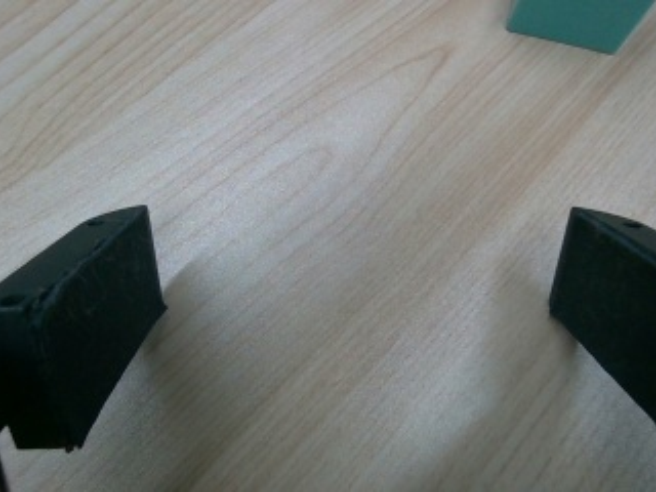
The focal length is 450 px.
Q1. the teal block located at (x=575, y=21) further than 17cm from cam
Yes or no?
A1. No.

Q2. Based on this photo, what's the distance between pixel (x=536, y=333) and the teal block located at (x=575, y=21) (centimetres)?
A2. 8.8

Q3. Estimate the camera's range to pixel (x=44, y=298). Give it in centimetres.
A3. 5.2

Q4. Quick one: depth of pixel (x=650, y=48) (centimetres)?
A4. 12.8

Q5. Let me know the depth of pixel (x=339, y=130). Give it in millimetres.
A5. 116

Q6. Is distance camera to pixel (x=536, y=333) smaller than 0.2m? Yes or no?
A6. Yes.

